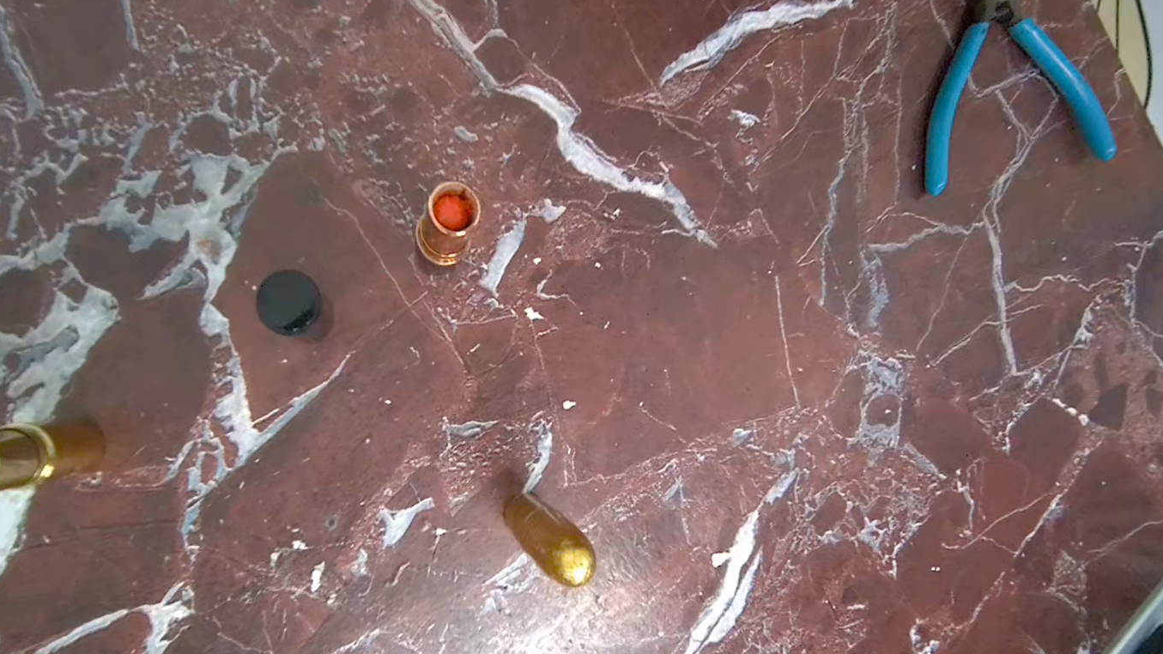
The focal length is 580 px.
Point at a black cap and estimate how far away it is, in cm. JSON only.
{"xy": [287, 296], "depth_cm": 18.5}
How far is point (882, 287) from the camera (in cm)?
29.2
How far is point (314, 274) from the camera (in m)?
0.232
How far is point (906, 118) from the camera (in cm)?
29.5
